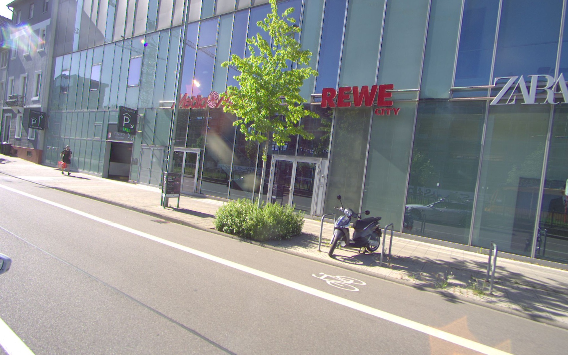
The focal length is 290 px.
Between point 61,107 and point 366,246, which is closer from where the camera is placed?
point 366,246

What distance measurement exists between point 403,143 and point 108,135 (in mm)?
19265

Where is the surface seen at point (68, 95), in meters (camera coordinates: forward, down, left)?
(23.64, -6.97, 17.55)

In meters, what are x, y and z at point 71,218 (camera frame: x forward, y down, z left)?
(7.42, 0.81, 5.44)

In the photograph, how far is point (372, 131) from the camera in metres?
10.7

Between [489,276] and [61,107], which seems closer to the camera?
[489,276]

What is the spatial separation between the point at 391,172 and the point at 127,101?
17368mm

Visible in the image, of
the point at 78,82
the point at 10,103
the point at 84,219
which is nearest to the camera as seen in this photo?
the point at 84,219

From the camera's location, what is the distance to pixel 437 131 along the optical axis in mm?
9879

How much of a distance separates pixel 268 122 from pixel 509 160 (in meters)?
7.97

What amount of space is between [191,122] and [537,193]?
14876 millimetres

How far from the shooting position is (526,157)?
927 cm

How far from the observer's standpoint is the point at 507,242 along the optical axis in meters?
9.44

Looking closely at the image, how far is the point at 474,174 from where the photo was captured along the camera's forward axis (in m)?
9.01

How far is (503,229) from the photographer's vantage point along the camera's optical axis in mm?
9523

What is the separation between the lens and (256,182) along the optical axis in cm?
1345

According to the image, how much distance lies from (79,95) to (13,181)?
11.0 m

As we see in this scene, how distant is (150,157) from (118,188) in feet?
8.84

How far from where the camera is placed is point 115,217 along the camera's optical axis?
8473mm

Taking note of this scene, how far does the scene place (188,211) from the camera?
10.6 m

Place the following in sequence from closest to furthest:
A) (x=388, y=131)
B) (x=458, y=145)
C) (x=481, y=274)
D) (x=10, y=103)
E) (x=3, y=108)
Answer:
(x=481, y=274) < (x=458, y=145) < (x=388, y=131) < (x=10, y=103) < (x=3, y=108)

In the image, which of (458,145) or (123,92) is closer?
(458,145)

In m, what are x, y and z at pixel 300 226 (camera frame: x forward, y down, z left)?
(8.73, 1.19, -0.44)
